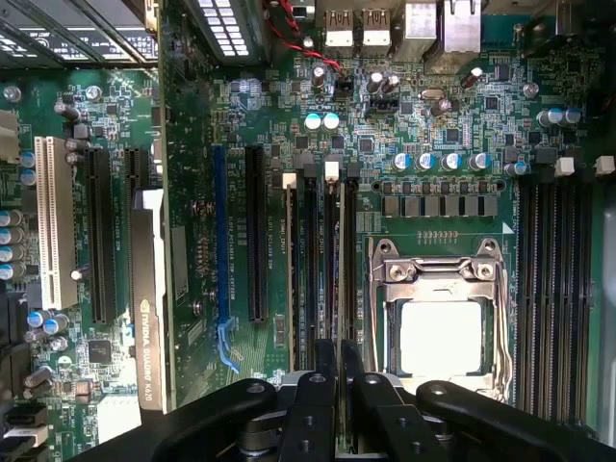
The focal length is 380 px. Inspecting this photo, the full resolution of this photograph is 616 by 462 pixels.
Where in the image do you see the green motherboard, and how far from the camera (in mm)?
(453, 125), 199 mm

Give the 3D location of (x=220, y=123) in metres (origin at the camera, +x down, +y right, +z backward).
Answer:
(-0.058, -0.045, -0.198)

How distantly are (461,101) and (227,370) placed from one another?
0.190 metres

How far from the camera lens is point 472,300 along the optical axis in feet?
0.654

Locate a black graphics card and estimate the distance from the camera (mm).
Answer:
[148,298], 132 mm

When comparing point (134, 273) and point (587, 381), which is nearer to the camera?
point (134, 273)

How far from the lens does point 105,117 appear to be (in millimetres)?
197

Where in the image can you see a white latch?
(332,172)

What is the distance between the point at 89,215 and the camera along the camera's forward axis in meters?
0.195

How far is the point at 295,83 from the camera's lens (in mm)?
197

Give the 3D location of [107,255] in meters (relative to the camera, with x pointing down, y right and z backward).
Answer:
(0.010, -0.104, -0.196)

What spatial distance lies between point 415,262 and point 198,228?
0.363 feet

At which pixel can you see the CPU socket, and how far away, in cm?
(437, 332), 19.7 cm

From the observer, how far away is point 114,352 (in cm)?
20.4

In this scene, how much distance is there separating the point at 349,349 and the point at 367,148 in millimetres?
106

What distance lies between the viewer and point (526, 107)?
19.9 cm

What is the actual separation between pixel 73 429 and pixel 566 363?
0.272m

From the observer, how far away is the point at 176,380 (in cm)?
13.6

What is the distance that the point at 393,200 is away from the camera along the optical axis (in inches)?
7.66

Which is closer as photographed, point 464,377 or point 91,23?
point 91,23

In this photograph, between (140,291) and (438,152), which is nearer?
(140,291)
